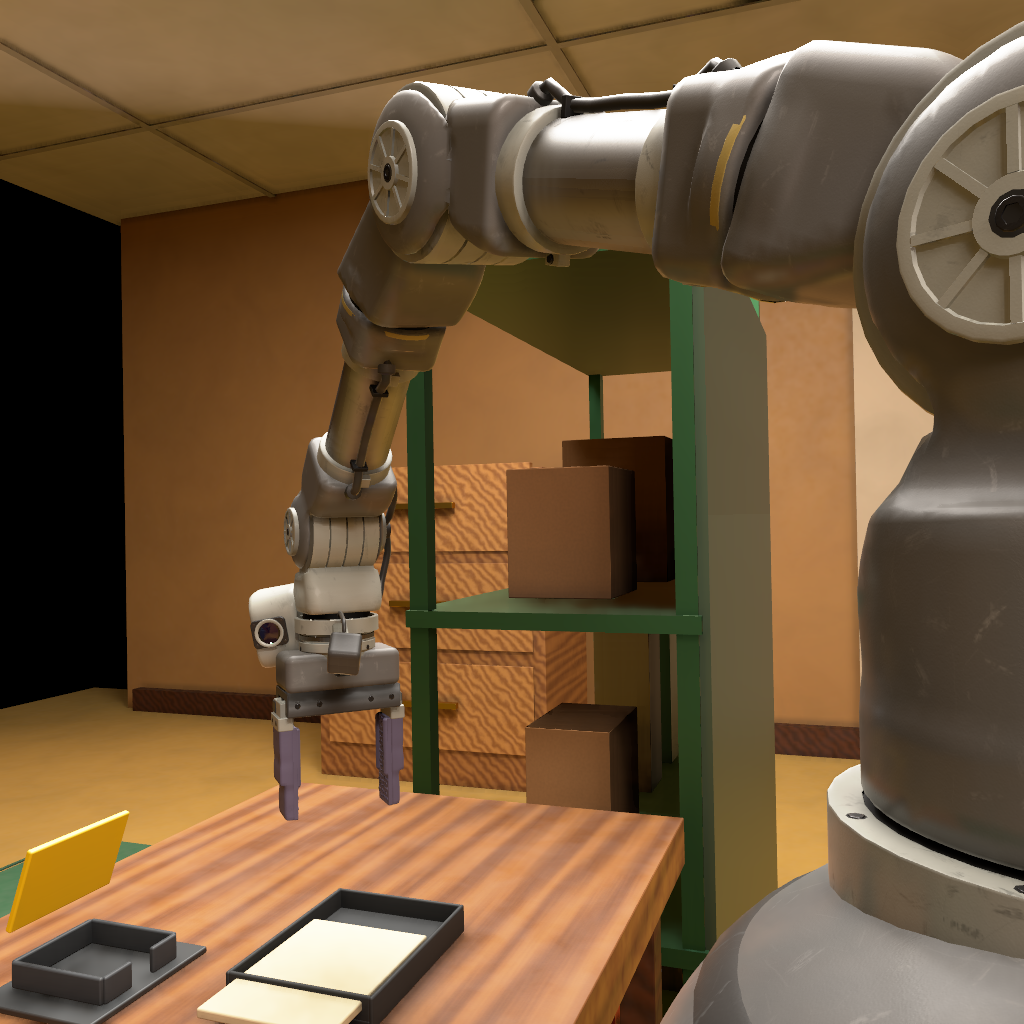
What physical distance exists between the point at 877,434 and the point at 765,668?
2.346m

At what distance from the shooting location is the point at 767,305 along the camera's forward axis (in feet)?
14.251

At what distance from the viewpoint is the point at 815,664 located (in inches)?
168.03

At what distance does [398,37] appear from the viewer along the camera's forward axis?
359.3 centimetres

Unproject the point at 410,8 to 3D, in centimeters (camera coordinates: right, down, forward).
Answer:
(-37.4, -185.7, 339.2)

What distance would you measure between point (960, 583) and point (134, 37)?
411.7cm

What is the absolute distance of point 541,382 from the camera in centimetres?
472.6

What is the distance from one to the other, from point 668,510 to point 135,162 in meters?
4.097

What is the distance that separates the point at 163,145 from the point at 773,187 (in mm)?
4942

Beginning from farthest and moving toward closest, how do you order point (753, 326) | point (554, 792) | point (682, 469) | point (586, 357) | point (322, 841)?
1. point (586, 357)
2. point (753, 326)
3. point (554, 792)
4. point (682, 469)
5. point (322, 841)

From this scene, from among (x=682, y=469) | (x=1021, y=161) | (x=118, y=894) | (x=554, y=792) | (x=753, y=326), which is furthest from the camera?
(x=753, y=326)

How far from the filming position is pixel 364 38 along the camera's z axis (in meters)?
3.596

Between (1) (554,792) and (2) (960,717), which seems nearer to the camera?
(2) (960,717)

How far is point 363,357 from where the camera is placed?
2.049 ft

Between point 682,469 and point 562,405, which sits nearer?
point 682,469

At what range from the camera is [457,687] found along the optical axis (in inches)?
150.76

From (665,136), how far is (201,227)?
564.8 centimetres

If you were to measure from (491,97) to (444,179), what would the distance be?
0.050m

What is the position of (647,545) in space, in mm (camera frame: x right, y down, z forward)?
(279, 69, 1892)

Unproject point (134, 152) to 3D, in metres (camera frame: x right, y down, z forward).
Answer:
(-1.910, -1.819, 4.652)

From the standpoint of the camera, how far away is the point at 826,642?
4.252m

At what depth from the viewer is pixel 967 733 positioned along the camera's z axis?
0.235 metres

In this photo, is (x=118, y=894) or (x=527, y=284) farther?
(x=527, y=284)
